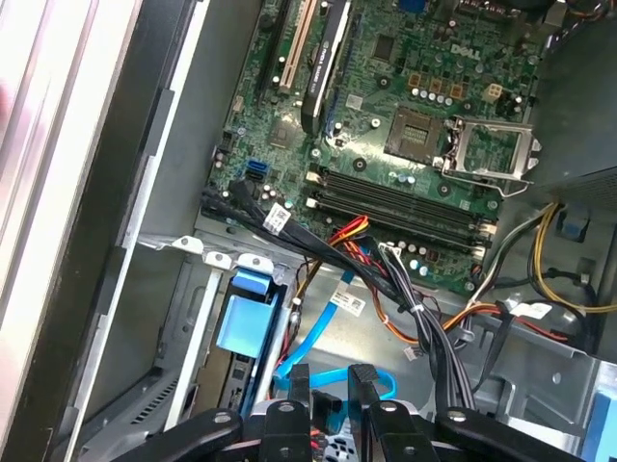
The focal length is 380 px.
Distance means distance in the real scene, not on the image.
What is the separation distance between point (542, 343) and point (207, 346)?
18.3cm

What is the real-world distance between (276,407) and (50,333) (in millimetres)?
118

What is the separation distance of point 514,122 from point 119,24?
0.367m

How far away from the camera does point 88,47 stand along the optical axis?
0.351 metres

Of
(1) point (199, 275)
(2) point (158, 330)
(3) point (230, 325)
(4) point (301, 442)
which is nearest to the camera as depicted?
(4) point (301, 442)

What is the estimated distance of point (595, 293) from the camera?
0.327m

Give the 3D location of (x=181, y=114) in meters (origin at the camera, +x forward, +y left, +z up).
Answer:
(0.233, 0.076, 0.074)

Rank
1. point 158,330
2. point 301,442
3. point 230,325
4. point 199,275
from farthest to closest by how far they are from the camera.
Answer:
point 199,275 → point 158,330 → point 230,325 → point 301,442

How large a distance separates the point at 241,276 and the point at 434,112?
0.239m

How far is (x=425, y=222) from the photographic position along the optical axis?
0.321m

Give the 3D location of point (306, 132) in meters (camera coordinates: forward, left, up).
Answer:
(0.304, 0.000, 0.082)

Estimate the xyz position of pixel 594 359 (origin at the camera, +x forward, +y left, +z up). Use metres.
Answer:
(0.182, -0.139, -0.060)

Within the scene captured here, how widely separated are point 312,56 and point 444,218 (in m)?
0.177

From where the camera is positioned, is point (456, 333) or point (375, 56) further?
point (375, 56)

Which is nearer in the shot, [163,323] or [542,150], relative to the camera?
[542,150]

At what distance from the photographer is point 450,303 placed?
0.330 meters

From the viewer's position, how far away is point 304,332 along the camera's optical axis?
1.104 ft

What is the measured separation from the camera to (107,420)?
0.229 m

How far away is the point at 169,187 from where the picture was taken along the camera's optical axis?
0.805 feet

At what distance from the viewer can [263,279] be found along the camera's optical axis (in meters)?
0.184

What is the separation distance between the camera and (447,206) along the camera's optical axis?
12.51 inches

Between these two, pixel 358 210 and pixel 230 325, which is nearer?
pixel 230 325

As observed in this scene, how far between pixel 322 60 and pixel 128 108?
0.465 feet
